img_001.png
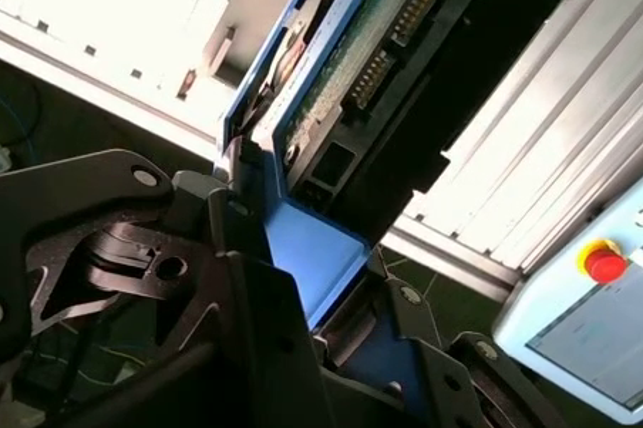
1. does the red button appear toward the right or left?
right
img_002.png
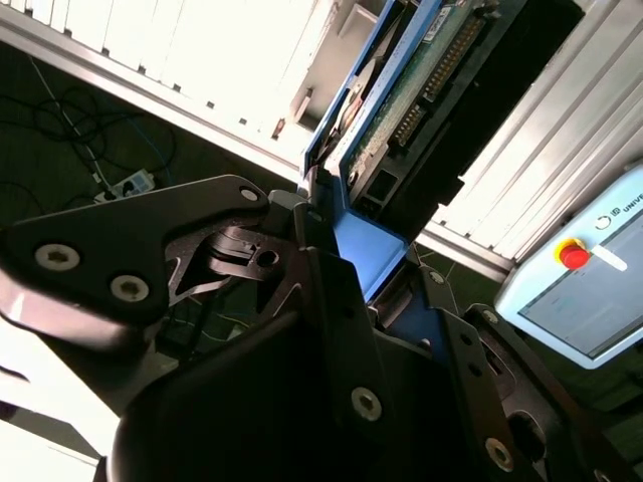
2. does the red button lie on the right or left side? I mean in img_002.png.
right
